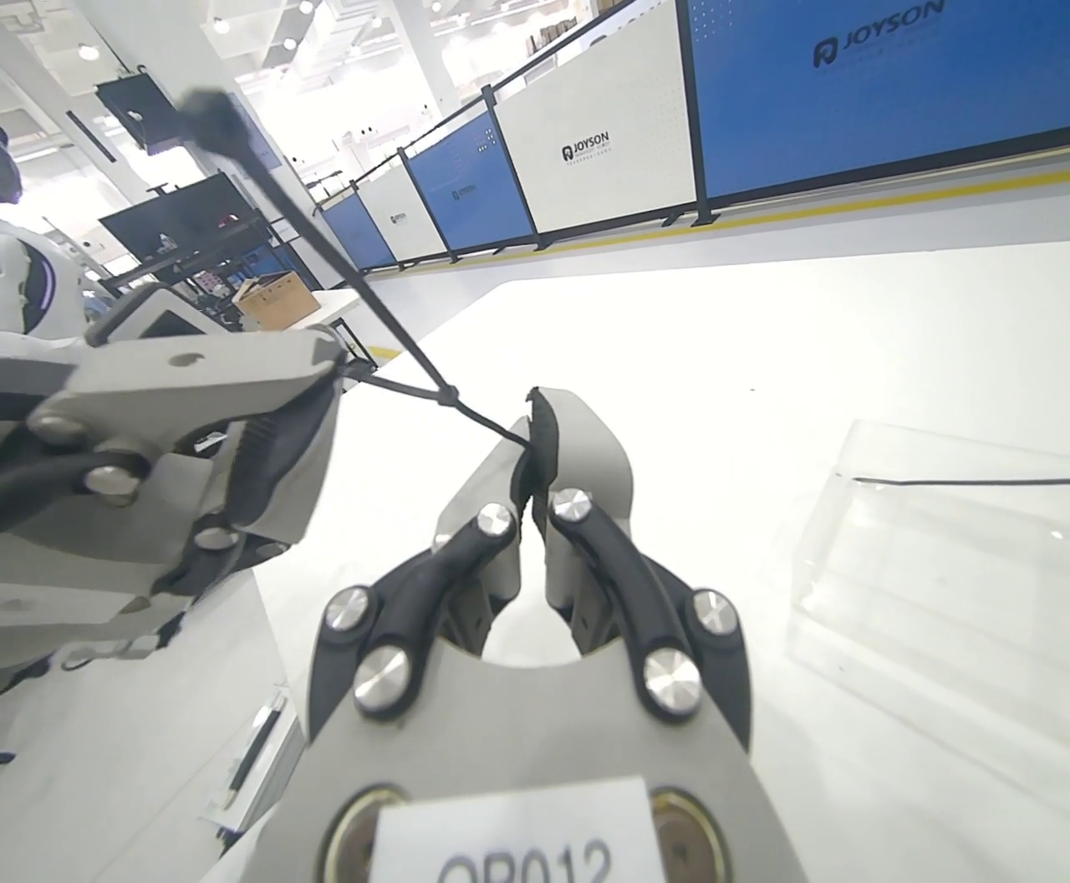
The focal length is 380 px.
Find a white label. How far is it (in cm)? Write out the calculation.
Location: (592, 832)
Edge pixels: (377, 830), (654, 830)
Size in the image = 654 - 377 = 277 px
Actual size ~ 3.2 cm
Depth = focal length * actual size / size in the image = 380 * 3.2 / 277 = 4.4 cm
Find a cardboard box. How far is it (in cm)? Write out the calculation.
Location: (277, 298)
Edge pixels: (252, 317), (301, 280)
Size in the image = sqrt((301 - 252)**2 + (317 - 280)**2) = 61 px
Actual size ~ 22.6 cm
Depth = focal length * actual size / size in the image = 380 * 22.6 / 61 = 140.8 cm
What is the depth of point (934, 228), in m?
1.374
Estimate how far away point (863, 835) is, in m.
0.123
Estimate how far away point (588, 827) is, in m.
0.044
